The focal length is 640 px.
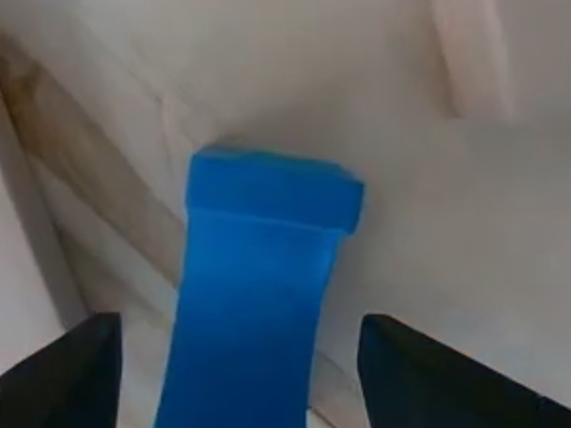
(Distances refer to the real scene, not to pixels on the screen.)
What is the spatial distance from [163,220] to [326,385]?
0.052 m

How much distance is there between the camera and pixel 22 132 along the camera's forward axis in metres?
0.132

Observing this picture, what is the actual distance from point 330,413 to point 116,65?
0.296 feet

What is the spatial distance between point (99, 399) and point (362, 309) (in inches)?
2.89

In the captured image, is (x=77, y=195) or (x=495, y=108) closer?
(x=495, y=108)

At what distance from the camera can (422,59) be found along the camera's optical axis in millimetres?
134

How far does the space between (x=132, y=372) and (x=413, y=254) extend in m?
0.068

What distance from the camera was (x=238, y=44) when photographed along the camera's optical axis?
13.1 centimetres

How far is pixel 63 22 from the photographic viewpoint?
12.8cm

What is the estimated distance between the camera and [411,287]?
0.465ft

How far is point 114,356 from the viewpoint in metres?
0.092

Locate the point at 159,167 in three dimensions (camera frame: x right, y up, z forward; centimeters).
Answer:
(-2.7, 1.0, 13.4)

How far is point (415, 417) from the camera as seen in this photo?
0.089 meters

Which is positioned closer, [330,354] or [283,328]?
[283,328]

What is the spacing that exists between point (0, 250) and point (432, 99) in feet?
0.305

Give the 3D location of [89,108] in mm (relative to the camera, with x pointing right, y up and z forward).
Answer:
(-42, 22, 132)

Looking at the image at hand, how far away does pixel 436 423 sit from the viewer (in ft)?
0.275

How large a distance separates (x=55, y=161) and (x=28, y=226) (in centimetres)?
1.7

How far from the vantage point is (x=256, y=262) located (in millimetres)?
116

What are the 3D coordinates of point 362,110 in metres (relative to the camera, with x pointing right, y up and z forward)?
(0.015, 0.021, 0.135)
